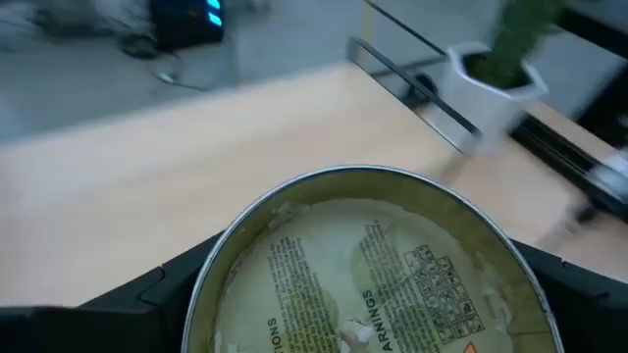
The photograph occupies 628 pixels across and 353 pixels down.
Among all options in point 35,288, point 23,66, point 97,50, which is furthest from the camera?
point 97,50

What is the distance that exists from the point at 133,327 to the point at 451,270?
0.249 feet

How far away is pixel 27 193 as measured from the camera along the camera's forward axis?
415 mm

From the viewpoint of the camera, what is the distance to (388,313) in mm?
83

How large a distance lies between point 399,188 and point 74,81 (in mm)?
2349

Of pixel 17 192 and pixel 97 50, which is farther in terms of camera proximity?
pixel 97 50

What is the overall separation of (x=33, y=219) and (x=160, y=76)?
1814 mm

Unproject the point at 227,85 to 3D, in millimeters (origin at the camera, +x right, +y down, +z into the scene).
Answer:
(-556, -586, 1968)

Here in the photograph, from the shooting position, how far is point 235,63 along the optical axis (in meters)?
2.14

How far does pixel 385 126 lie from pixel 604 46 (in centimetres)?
58.5

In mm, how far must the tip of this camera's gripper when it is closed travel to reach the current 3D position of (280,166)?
397

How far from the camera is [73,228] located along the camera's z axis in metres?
0.39

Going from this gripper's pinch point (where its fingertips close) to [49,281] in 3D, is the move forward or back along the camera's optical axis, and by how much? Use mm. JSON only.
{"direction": "forward", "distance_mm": 238}

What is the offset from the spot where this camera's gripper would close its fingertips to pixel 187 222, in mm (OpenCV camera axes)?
(-179, 36, 306)

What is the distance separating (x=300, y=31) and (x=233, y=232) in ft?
9.02

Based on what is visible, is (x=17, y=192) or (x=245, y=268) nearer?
(x=245, y=268)

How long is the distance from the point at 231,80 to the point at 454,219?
2109 millimetres

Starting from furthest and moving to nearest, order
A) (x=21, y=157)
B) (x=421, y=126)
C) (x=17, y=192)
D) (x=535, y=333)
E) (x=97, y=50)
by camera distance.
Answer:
1. (x=97, y=50)
2. (x=421, y=126)
3. (x=21, y=157)
4. (x=17, y=192)
5. (x=535, y=333)

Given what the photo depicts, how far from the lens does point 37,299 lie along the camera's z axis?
334 millimetres

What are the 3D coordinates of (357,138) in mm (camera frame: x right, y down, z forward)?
(73, -73, 564)

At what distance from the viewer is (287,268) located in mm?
87

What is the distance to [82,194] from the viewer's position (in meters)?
0.42

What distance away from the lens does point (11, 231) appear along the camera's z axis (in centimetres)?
37.9

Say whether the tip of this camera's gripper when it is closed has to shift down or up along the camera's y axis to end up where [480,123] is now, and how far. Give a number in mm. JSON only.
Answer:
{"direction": "up", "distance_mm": 106}

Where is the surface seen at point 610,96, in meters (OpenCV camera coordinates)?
(0.694, -0.197, 0.742)

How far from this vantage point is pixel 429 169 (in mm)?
532

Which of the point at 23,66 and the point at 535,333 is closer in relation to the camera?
the point at 535,333
